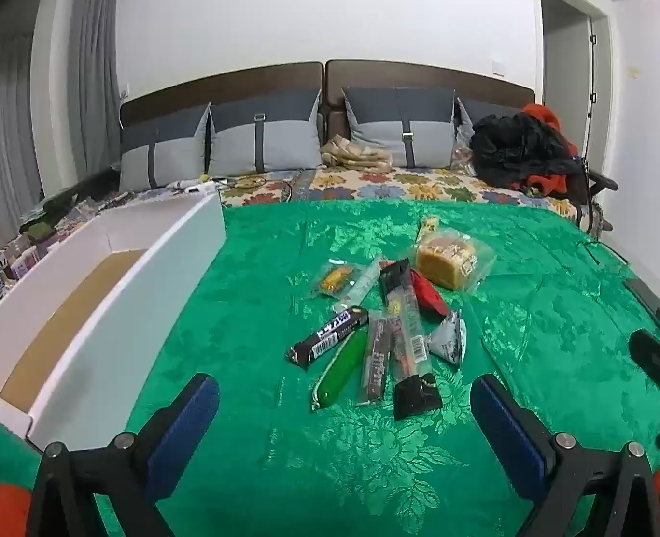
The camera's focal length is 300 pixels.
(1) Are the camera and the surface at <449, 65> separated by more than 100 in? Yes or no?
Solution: No.
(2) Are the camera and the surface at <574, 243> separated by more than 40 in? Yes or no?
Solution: No.
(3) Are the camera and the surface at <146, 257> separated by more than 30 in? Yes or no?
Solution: No.
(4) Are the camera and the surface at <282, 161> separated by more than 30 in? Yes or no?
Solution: Yes.
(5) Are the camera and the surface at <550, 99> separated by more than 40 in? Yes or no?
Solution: Yes.
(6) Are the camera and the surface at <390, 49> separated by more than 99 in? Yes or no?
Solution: No.
